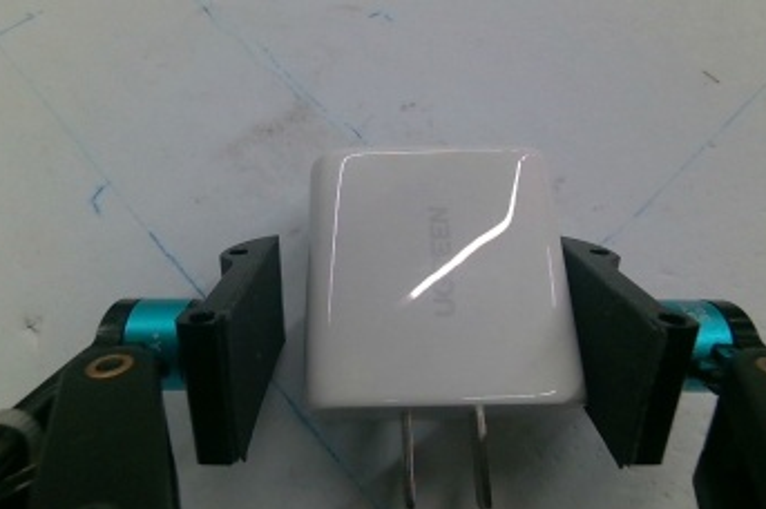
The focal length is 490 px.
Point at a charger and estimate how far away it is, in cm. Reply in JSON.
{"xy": [441, 320], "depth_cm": 7.8}
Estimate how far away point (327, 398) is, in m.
0.084
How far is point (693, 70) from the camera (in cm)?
13.8
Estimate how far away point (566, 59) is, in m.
0.139
